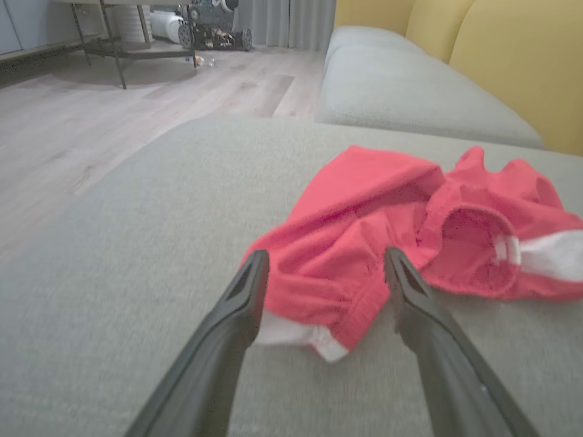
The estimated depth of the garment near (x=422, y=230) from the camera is 0.214 metres.
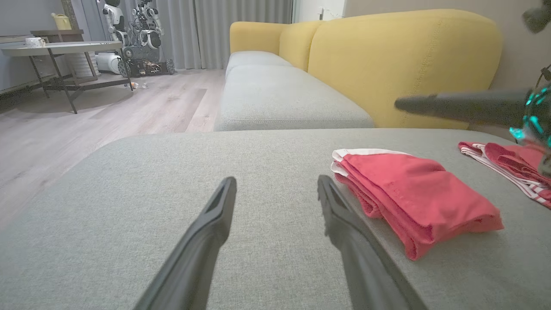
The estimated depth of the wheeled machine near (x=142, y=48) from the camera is 2.749 metres.
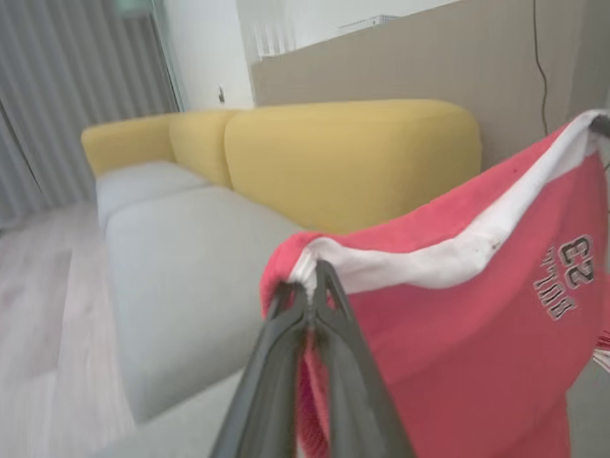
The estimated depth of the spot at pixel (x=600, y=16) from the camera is 0.587 metres.
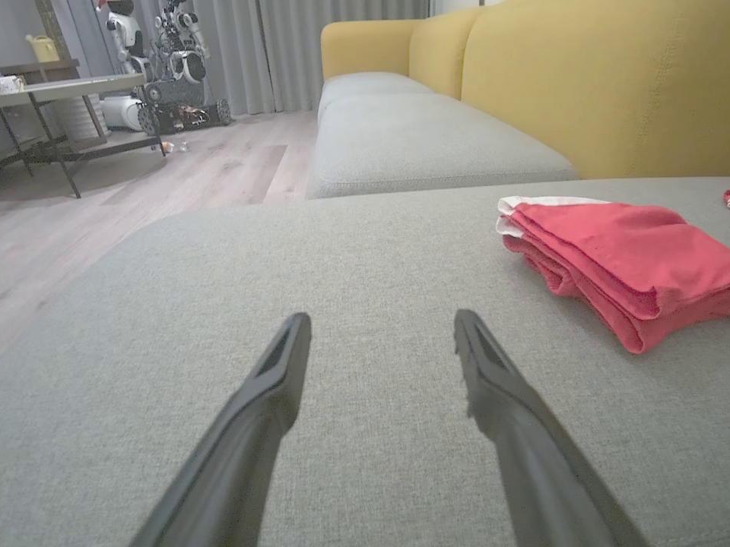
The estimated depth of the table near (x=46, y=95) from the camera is 1.581 metres.
